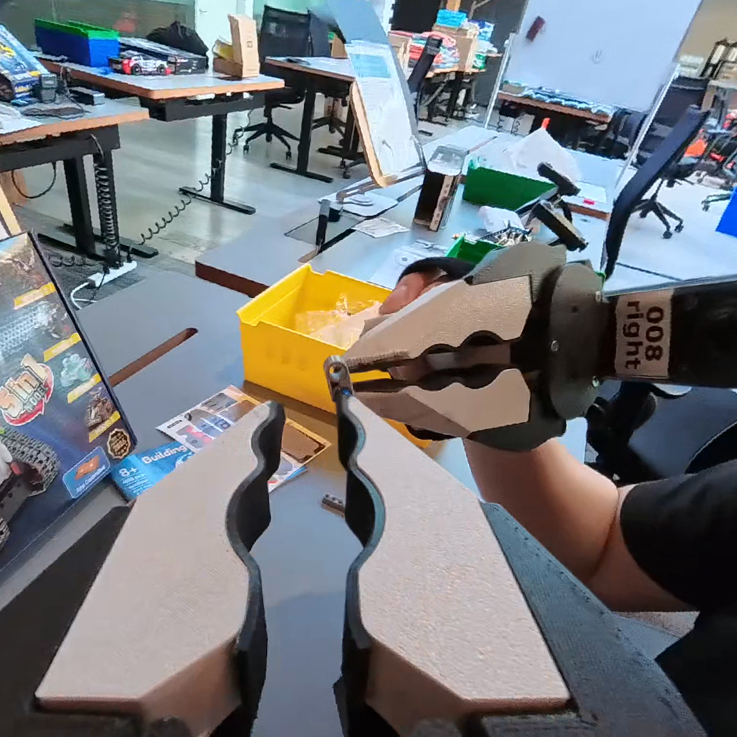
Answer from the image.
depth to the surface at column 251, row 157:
491.8 cm
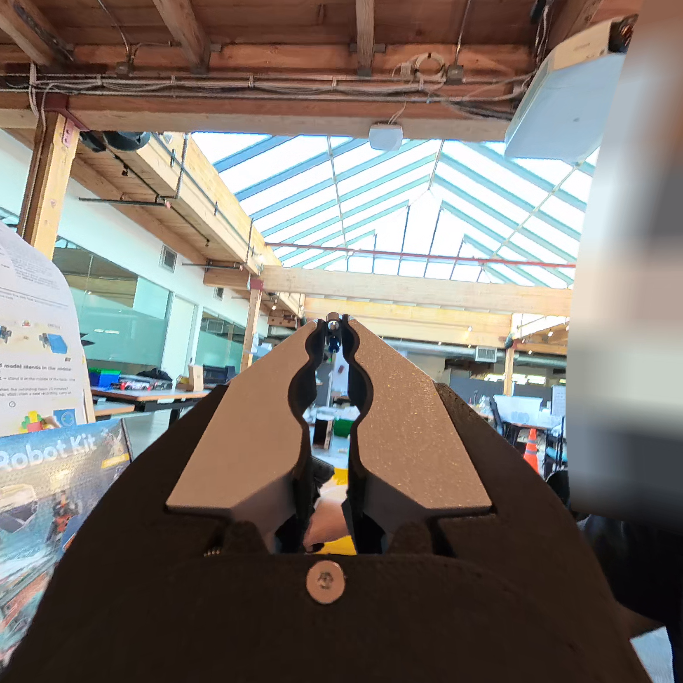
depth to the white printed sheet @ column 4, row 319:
35.9 cm
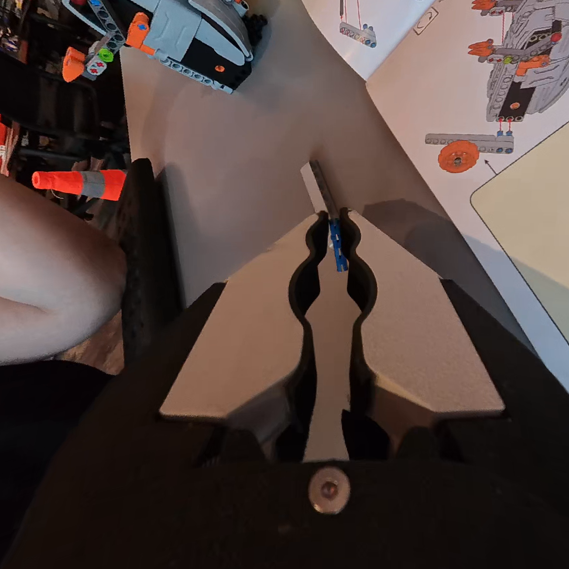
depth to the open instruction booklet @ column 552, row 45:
9.9 cm
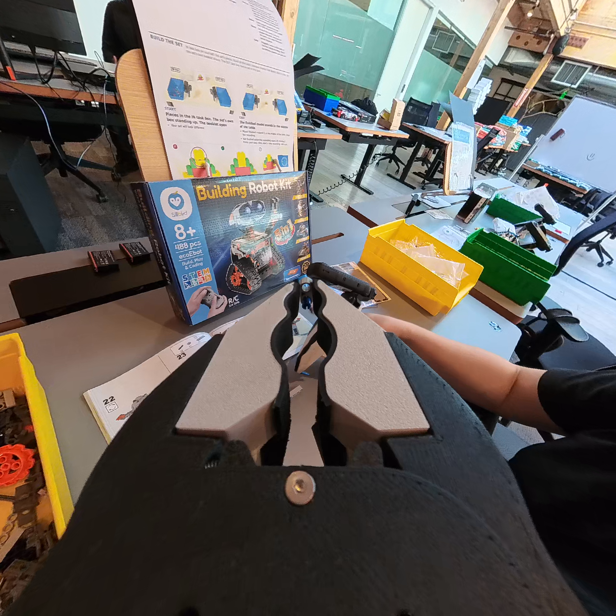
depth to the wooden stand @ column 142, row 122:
37.4 cm
